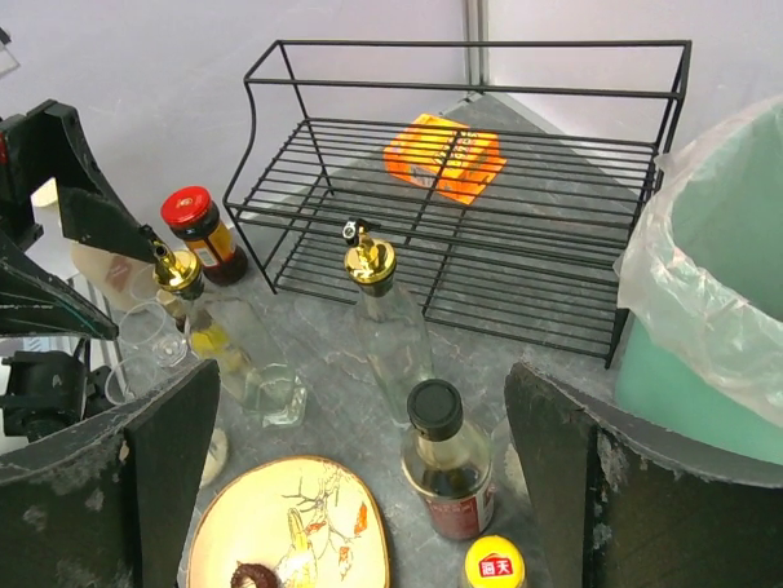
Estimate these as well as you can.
The left/right displacement of the small yellow-labelled bottle relative to the tool tip is 0.074 m to the right.
Ignoring sideways offset, the gold cap near (x=371, y=257) is ahead of the fingertips along the approach axis by 0.163 m.
The sideways correction needed to align the end effector with the gold cap near (x=371, y=257) is 0.007 m to the right.
The range from the camera to the small yellow-labelled bottle is 0.284 m.
